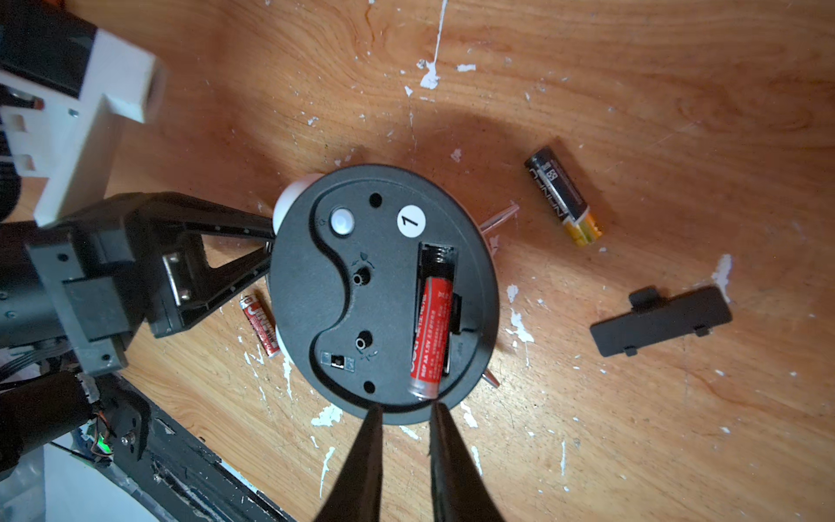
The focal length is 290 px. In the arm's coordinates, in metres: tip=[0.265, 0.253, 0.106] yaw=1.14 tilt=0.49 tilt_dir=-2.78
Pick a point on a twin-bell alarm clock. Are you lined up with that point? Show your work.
Twin-bell alarm clock: pixel (384, 294)
Where the gripper would land: (433, 379)
Offset right in the picture ≈ -0.028 m
Offset up in the picture ≈ 0.028 m
Picture right, in the arm's axes = (cos(yaw), sin(yaw)) = (cos(1.14), sin(1.14)) = (0.418, 0.909)
Picture up, in the arm's axes = (-sin(yaw), cos(yaw)) = (-0.909, 0.418)
Move = offset right * picture right + offset up * picture up = -0.028 * (0.418, 0.909) + 0.028 * (-0.909, 0.418) = (-0.037, -0.014) m
New position = tip + move = (0.265, 0.253) + (-0.037, -0.014) = (0.228, 0.239) m
Length of the move = sqrt((-0.037)^2 + (-0.014)^2) = 0.040 m
Lined up (within 0.02 m)? 0.040 >= 0.02, so no
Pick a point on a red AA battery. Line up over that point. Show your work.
Red AA battery: pixel (431, 330)
Where the gripper would land: (433, 379)
Offset right in the picture ≈ -0.003 m
Offset up in the picture ≈ 0.018 m
Picture right, in the arm's axes = (cos(yaw), sin(yaw)) = (cos(1.14), sin(1.14)) = (0.418, 0.909)
Picture up, in the arm's axes = (-sin(yaw), cos(yaw)) = (-0.909, 0.418)
Move = offset right * picture right + offset up * picture up = -0.003 * (0.418, 0.909) + 0.018 * (-0.909, 0.418) = (-0.018, 0.005) m
New position = tip + move = (0.265, 0.253) + (-0.018, 0.005) = (0.247, 0.258) m
Length of the move = sqrt((-0.018)^2 + 0.005^2) = 0.019 m
Already lined up (within 0.02 m)? 0.019 < 0.02, so yes
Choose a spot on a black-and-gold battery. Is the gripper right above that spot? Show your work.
Black-and-gold battery: pixel (562, 197)
Where the gripper would land: (433, 379)
Offset right in the picture ≈ 0.048 m
Offset up in the picture ≈ 0.070 m
Picture right, in the arm's axes = (cos(yaw), sin(yaw)) = (cos(1.14), sin(1.14)) = (0.418, 0.909)
Picture up, in the arm's axes = (-sin(yaw), cos(yaw)) = (-0.909, 0.418)
Move = offset right * picture right + offset up * picture up = 0.048 * (0.418, 0.909) + 0.070 * (-0.909, 0.418) = (-0.044, 0.073) m
New position = tip + move = (0.265, 0.253) + (-0.044, 0.073) = (0.221, 0.326) m
Length of the move = sqrt((-0.044)^2 + 0.073^2) = 0.085 m
Lined up (within 0.02 m)? 0.085 >= 0.02, so no
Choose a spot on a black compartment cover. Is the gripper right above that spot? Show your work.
Black compartment cover: pixel (659, 320)
Where the gripper would land: (433, 379)
Offset right in the picture ≈ 0.096 m
Offset up in the picture ≈ 0.016 m
Picture right, in the arm's axes = (cos(yaw), sin(yaw)) = (cos(1.14), sin(1.14)) = (0.418, 0.909)
Picture up, in the arm's axes = (-sin(yaw), cos(yaw)) = (-0.909, 0.418)
Move = offset right * picture right + offset up * picture up = 0.096 * (0.418, 0.909) + 0.016 * (-0.909, 0.418) = (0.026, 0.094) m
New position = tip + move = (0.265, 0.253) + (0.026, 0.094) = (0.291, 0.347) m
Length of the move = sqrt(0.026^2 + 0.094^2) = 0.098 m
Lined up (within 0.02 m)? 0.098 >= 0.02, so no
